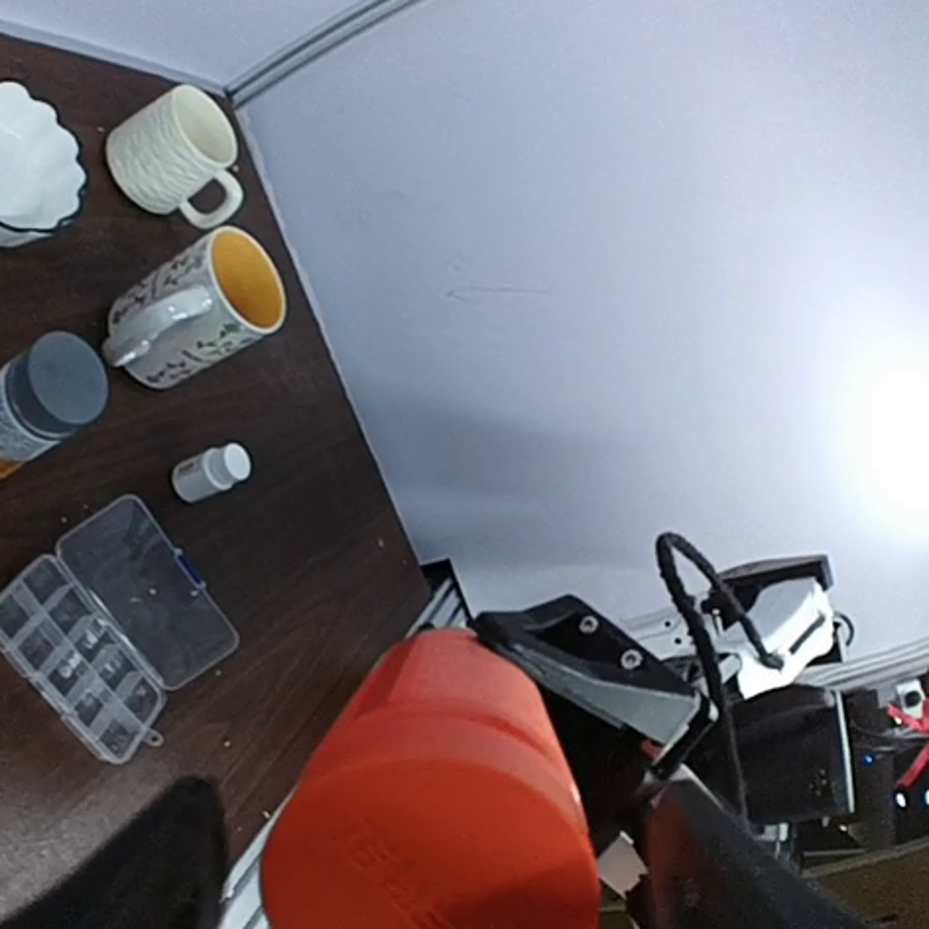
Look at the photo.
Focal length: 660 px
(1) As seen from the camera, a string stretched from the gripper to the yellow-lined mug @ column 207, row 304 would run in which direction, right or left?
[A] right
[B] left
Solution: [B]
(2) To close the horizontal gap between the yellow-lined mug and the gripper by moving only the yellow-lined mug, should it be shifted right or left?
[A] left
[B] right
Solution: [B]
